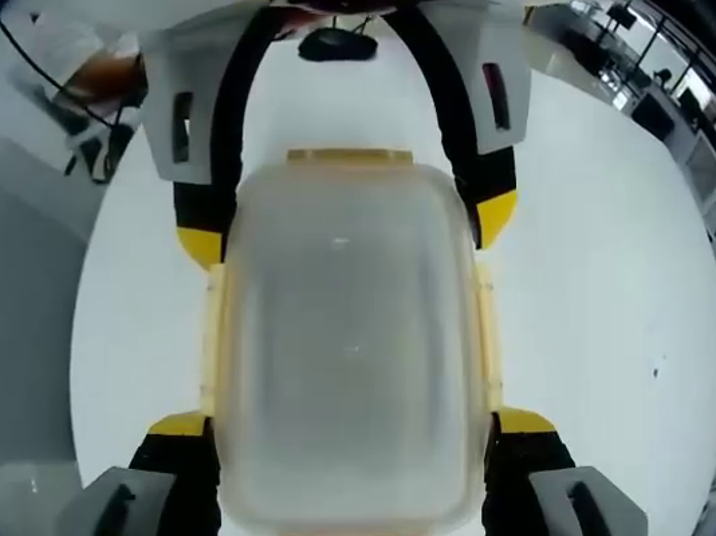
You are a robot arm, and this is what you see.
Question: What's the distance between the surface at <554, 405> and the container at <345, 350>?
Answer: 16.6 cm

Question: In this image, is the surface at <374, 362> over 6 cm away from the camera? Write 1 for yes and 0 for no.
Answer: 1

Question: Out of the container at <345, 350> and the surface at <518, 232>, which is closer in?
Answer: Pretty sure it's the container at <345, 350>.

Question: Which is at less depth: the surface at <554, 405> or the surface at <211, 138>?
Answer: The surface at <211, 138>.

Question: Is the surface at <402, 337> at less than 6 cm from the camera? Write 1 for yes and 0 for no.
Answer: 0

